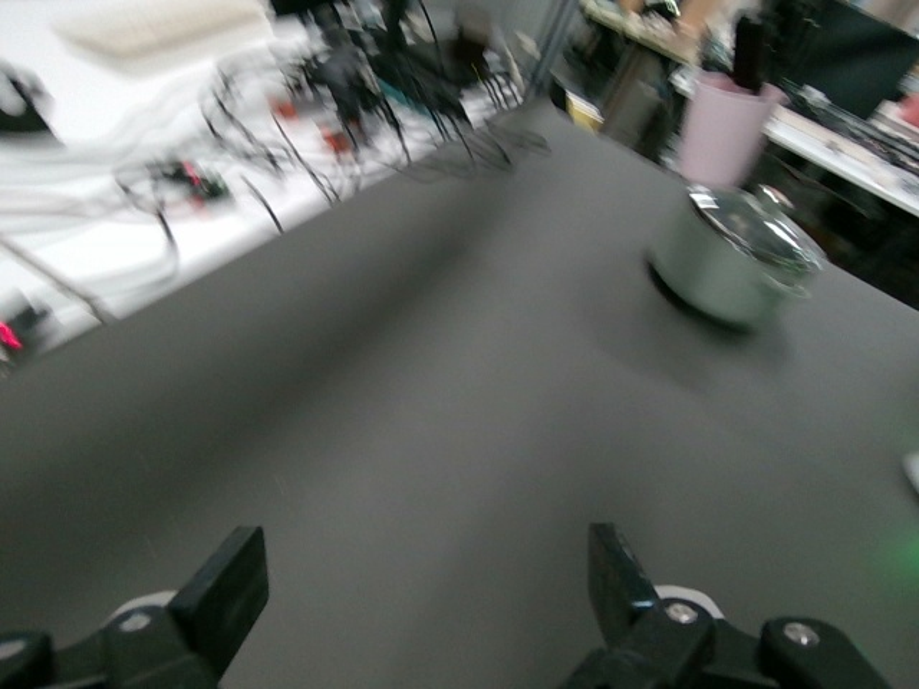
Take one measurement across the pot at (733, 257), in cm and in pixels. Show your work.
True span ≈ 20.6 cm
Opposite edges: (704, 313), (774, 201)
Apparent span = √((774 - 704)² + (313 - 201)²) = 132 px
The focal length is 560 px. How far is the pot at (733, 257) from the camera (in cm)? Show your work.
Distance from the camera = focal length × true span / apparent span = 560 × 20.6 / 132 = 87.4 cm
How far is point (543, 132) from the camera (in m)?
1.255
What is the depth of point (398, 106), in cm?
104.1
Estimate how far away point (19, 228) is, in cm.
58.5
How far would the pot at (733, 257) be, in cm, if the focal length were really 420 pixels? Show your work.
Distance from the camera = focal length × true span / apparent span = 420 × 20.6 / 132 = 65.5 cm
